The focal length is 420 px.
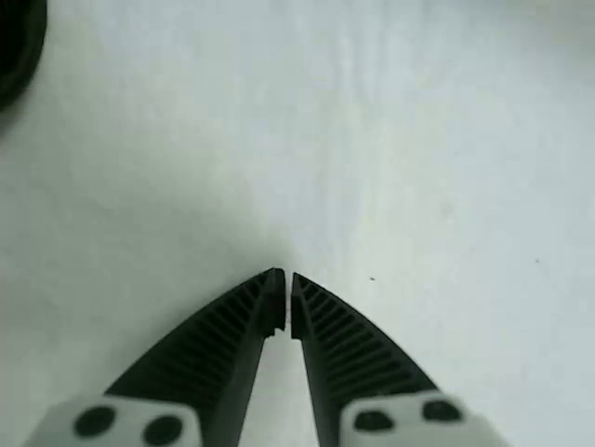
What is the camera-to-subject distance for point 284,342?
0.466 ft

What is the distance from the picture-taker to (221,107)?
0.128 m

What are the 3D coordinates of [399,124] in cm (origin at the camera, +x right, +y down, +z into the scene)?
(3.5, -3.0, 13.7)

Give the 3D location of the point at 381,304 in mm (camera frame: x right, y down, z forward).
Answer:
(31, 30, 147)

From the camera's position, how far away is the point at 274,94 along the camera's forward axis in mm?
130

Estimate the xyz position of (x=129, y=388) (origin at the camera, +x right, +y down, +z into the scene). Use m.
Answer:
(-0.032, 0.034, 0.084)

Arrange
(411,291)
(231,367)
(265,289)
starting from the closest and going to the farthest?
(231,367), (265,289), (411,291)

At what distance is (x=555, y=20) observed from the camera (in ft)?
0.451

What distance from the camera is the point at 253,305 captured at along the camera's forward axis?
114mm

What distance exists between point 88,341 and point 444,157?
128 millimetres

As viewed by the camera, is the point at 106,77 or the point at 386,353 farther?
the point at 106,77

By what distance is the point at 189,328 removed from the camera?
0.102 meters

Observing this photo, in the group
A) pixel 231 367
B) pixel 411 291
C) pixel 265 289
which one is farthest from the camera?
pixel 411 291

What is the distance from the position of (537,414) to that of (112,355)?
0.519 ft

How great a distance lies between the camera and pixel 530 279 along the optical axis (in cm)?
15.4

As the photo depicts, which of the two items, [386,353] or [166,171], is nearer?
[386,353]

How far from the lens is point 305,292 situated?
0.118 m

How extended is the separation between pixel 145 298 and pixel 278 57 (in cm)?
8.5

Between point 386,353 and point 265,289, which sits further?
point 265,289

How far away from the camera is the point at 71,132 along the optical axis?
0.122 metres

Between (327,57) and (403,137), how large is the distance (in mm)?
35

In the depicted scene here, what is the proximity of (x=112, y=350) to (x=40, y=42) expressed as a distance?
92 mm

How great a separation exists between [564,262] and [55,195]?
17.4cm
